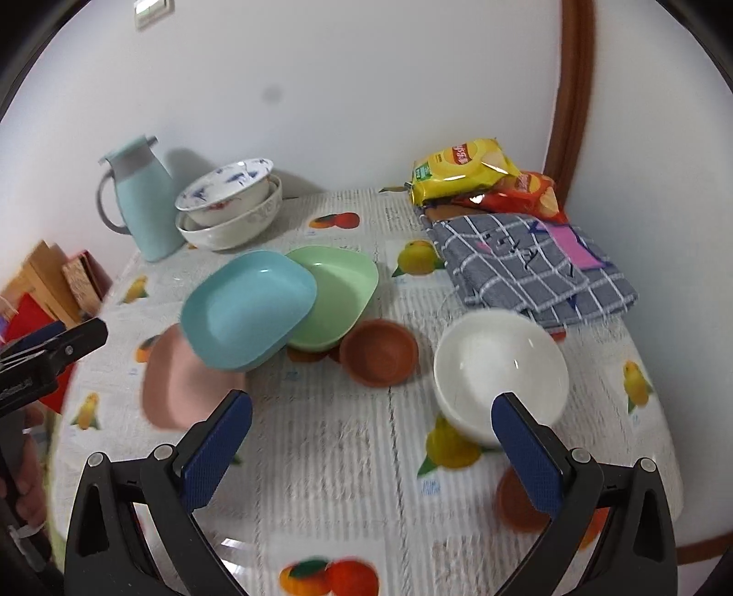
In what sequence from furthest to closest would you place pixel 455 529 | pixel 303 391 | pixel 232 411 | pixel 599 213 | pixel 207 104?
pixel 599 213 > pixel 207 104 > pixel 303 391 > pixel 455 529 > pixel 232 411

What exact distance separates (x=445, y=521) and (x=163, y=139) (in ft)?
2.423

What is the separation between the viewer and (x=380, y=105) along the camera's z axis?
0.413 meters

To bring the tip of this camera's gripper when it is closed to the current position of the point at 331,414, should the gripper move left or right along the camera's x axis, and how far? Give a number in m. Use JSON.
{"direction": "left", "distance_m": 0.039}

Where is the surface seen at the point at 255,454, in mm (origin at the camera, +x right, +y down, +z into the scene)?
(-108, 131, 222)

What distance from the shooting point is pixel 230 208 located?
357 millimetres

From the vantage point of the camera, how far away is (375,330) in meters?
0.275

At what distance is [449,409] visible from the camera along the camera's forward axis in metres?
0.189

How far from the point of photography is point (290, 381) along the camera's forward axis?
271mm

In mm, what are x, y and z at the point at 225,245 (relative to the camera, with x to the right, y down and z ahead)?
(-226, -102, 385)

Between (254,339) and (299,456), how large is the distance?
0.118 metres

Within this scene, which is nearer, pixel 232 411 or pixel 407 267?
pixel 232 411

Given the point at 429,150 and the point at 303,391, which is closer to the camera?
the point at 303,391

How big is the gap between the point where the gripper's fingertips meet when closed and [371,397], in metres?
0.135

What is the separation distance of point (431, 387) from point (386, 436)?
0.065 m

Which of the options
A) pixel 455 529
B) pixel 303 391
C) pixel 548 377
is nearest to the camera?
pixel 455 529

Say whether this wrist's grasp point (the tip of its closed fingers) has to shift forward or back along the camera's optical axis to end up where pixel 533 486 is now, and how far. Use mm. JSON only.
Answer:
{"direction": "back", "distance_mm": 61}

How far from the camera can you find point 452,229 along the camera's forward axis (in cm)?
34.1

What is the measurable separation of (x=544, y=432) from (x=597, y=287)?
13.15 inches

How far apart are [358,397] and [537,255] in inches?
11.66

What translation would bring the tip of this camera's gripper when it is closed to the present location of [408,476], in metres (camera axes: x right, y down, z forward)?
(0.029, 0.102, 0.079)

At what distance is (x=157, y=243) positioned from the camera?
407 mm

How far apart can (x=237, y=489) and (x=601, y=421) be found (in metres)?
0.368

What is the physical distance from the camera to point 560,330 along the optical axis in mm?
286

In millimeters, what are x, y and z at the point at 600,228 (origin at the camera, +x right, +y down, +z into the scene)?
(473, -174, 424)

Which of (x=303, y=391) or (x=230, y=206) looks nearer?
(x=303, y=391)

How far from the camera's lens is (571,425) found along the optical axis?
0.704 feet
